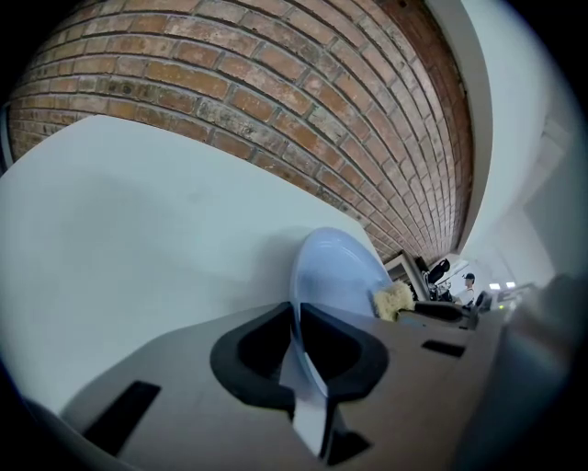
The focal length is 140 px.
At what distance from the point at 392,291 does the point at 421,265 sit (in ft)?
5.14

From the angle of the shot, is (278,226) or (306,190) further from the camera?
(306,190)

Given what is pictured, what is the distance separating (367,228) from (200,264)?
75.2 cm

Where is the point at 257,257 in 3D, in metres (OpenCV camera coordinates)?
(-0.043, 0.025, 0.164)

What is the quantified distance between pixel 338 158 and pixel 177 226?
1.437 feet

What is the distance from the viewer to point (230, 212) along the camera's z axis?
174mm

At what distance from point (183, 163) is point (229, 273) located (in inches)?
7.12

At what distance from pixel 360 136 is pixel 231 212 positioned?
41.8 cm

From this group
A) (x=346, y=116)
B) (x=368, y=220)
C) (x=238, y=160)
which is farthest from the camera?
(x=368, y=220)

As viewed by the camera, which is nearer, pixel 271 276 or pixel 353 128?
pixel 271 276

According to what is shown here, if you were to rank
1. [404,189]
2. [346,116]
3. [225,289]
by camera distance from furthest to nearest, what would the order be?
[404,189] > [346,116] > [225,289]

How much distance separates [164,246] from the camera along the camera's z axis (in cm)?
10.2

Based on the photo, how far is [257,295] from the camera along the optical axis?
13.8 centimetres

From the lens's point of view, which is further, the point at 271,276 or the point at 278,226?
the point at 278,226

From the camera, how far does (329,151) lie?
14.46 inches

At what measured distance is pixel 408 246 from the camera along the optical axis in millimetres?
992

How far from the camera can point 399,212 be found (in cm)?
63.0

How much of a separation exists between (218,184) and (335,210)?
32.5 centimetres

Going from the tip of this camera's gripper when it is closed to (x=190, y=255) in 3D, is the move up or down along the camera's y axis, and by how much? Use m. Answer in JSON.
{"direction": "up", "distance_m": 0.035}

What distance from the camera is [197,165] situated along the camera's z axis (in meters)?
0.18

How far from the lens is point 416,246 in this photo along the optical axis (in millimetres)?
1043

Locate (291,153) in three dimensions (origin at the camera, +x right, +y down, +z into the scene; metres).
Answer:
(-0.005, -0.235, 0.359)

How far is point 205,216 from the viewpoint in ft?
0.48

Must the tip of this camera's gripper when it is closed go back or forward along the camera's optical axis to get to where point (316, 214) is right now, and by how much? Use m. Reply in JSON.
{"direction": "forward", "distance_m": 0.205}

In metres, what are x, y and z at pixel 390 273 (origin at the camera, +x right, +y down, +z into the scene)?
(0.878, 0.337, 1.084)

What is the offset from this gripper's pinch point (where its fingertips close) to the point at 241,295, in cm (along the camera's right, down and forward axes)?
(-6.0, 0.6, 1.7)

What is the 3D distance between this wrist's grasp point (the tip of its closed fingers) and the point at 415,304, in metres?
0.19
